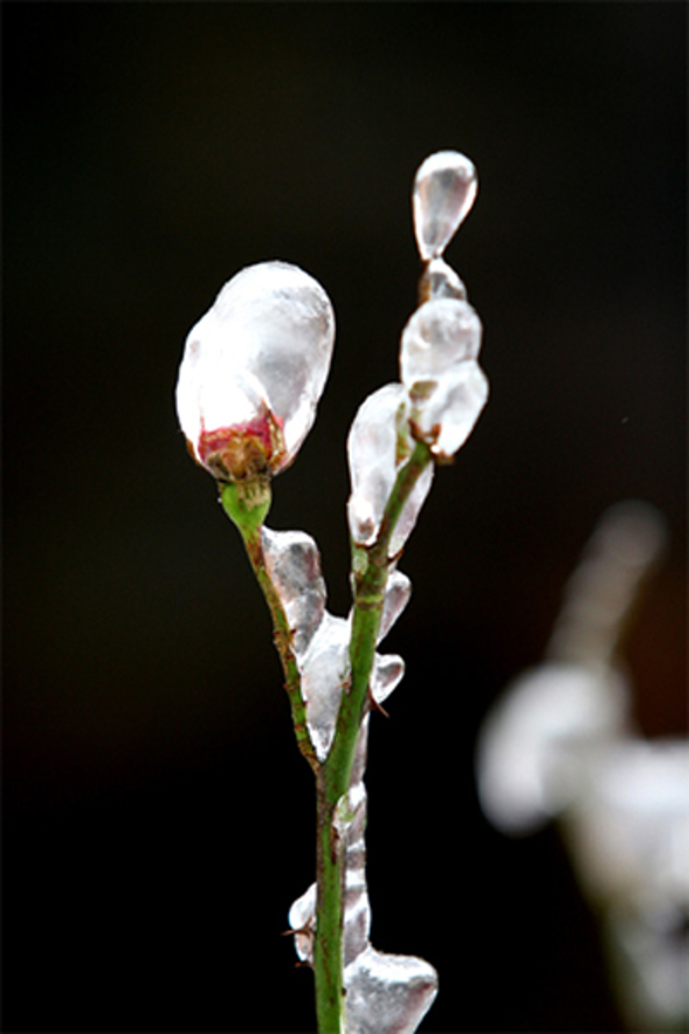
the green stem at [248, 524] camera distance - 0.21 meters.
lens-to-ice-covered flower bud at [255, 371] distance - 0.21 meters.
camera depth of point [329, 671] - 0.21 meters.
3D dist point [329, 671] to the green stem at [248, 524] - 0.02 meters.
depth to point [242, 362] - 0.21 meters.
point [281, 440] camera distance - 0.21 meters.
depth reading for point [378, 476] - 0.20 meters.
